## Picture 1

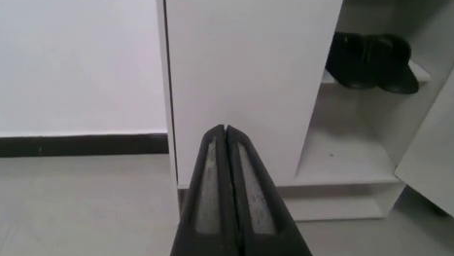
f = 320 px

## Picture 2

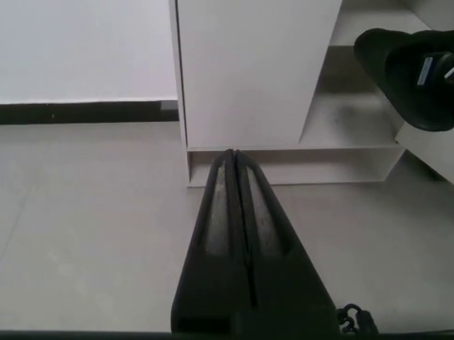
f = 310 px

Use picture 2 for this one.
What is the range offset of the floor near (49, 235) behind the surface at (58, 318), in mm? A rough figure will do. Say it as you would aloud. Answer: eighty-nine millimetres
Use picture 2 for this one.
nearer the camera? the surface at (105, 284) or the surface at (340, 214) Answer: the surface at (105, 284)
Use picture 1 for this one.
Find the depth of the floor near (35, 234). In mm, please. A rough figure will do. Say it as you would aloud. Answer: five hundred fifty-seven millimetres
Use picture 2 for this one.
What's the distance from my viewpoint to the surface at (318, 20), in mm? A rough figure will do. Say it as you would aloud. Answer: three hundred ninety-seven millimetres
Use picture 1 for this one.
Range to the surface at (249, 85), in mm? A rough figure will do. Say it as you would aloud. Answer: four hundred twenty-six millimetres
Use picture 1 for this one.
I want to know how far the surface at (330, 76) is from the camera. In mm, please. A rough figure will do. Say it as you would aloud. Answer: five hundred five millimetres
